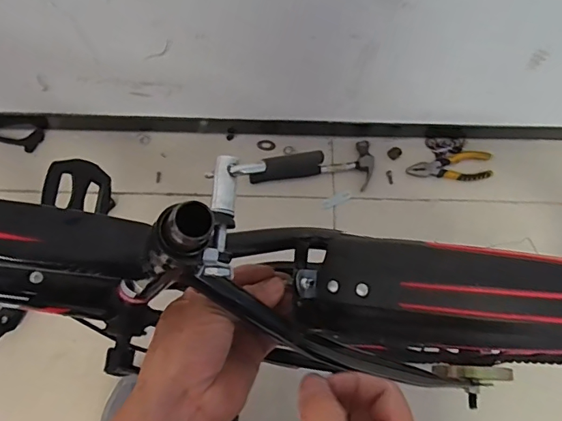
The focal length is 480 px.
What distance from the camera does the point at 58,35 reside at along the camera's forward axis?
62.2 cm

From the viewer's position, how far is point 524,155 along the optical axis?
885 millimetres

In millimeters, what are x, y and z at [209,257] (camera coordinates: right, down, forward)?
(-37, 25, 248)

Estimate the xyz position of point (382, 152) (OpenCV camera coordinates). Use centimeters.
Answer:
(18.6, -10.6, 87.6)

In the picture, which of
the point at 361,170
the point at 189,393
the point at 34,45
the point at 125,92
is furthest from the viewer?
the point at 361,170

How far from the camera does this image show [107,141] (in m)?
0.87

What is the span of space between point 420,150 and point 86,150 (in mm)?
616

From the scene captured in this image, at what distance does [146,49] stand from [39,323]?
47.6 cm

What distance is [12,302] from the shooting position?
0.42 meters

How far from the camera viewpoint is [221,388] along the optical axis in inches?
12.58

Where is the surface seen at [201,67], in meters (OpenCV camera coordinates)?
(-0.124, -0.223, 0.744)

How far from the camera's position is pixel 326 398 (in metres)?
0.29

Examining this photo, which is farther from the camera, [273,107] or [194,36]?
[273,107]

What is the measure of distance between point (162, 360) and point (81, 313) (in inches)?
8.01

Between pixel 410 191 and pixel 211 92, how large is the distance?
39.5 cm

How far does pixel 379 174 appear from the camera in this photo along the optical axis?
0.87 metres

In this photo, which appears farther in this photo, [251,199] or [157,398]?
[251,199]

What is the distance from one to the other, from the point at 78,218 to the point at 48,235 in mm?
19

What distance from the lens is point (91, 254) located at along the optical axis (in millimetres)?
280

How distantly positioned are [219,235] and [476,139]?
2.486 ft

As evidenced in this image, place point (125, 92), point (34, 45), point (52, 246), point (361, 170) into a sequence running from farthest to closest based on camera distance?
point (361, 170) → point (125, 92) → point (34, 45) → point (52, 246)

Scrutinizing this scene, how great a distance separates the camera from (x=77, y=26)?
612 millimetres

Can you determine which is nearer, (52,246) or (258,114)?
(52,246)
